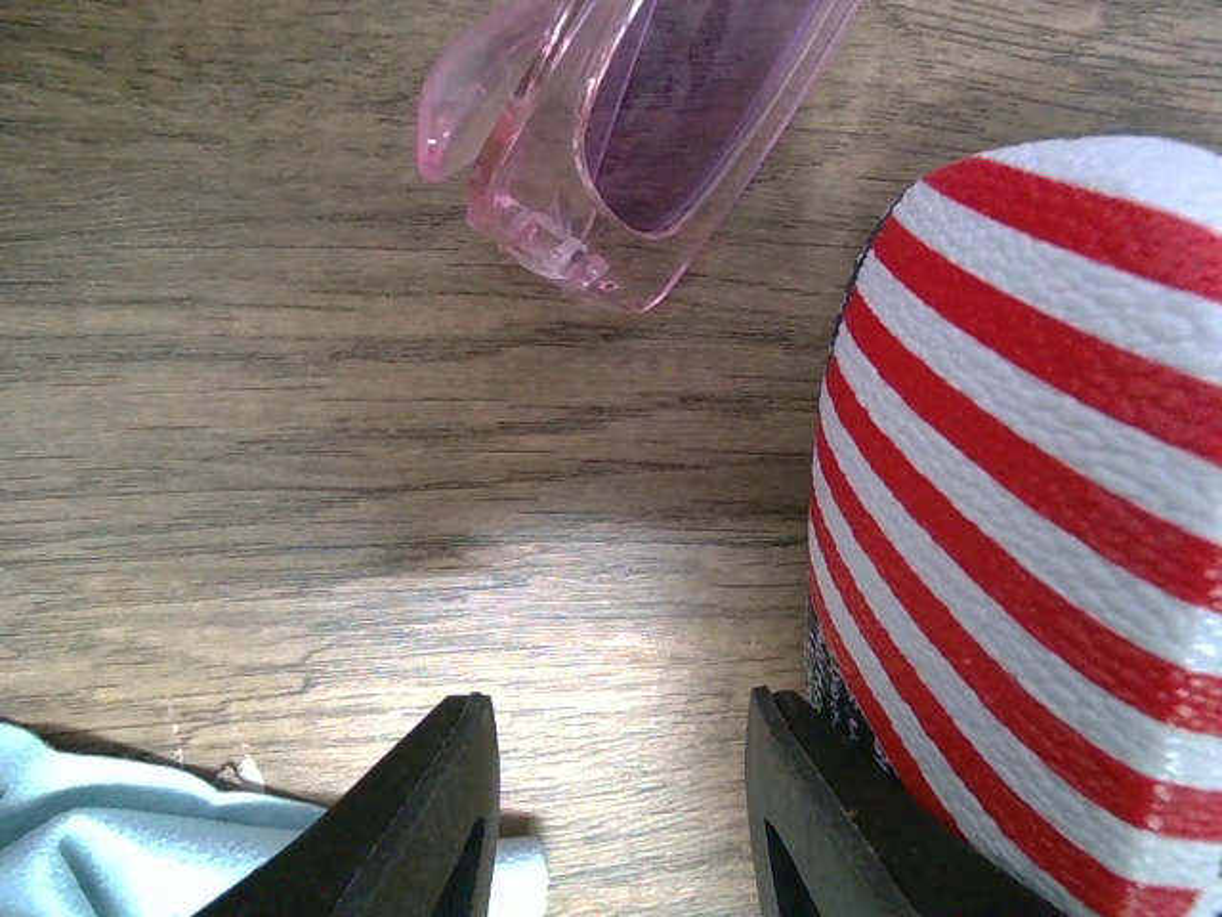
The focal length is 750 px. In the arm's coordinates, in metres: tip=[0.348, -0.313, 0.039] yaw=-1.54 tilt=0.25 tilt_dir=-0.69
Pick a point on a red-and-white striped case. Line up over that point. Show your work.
Red-and-white striped case: at (1016, 505)
Going straight down, the gripper lands at: (592, 630)
Gap right in the picture: about 0.024 m
Gap up in the picture: about 0.039 m
Picture right, in the arm's axes = (cos(yaw), sin(yaw)) = (cos(-1.54), sin(-1.54)) = (0.031, -1.000)
Picture up, in the arm's axes = (-sin(yaw), cos(yaw)) = (1.000, 0.031)
Move = gap right * picture right + gap up * picture up = 0.024 * (0.031, -1.000) + 0.039 * (1.000, 0.031) = (0.040, -0.023) m
New position = tip + move = (0.348, -0.313) + (0.040, -0.023) = (0.388, -0.336) m
Length of the move = sqrt(0.040^2 + (-0.023)^2) = 0.046 m
Lined up to begin with (within 0.02 m)? 0.046 >= 0.02, so no
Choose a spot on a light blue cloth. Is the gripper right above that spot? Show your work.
Light blue cloth: at (104, 835)
Going straight down, the gripper lands at: (592, 630)
Gap right in the picture: about -0.078 m
Gap up in the picture: about -0.026 m
Picture right, in the arm's axes = (cos(yaw), sin(yaw)) = (cos(-1.54), sin(-1.54)) = (0.031, -1.000)
Picture up, in the arm's axes = (-sin(yaw), cos(yaw)) = (1.000, 0.031)
Move = gap right * picture right + gap up * picture up = -0.078 * (0.031, -1.000) + (-0.026) * (1.000, 0.031) = (-0.028, 0.077) m
New position = tip + move = (0.348, -0.313) + (-0.028, 0.077) = (0.320, -0.236) m
Length of the move = sqrt((-0.028)^2 + 0.077^2) = 0.082 m
Lined up (within 0.02 m)? 0.082 >= 0.02, so no
